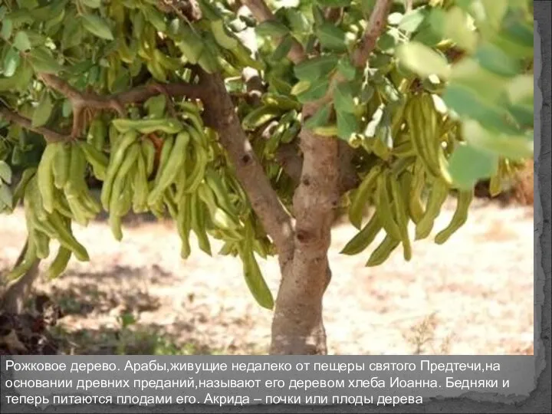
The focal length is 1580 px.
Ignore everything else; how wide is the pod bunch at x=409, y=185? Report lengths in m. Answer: about 0.19 meters
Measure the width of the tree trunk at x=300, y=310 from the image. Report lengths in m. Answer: about 0.09 meters
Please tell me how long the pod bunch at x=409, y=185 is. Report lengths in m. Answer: about 0.30 meters
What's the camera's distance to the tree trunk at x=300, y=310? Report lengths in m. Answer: about 3.13 meters
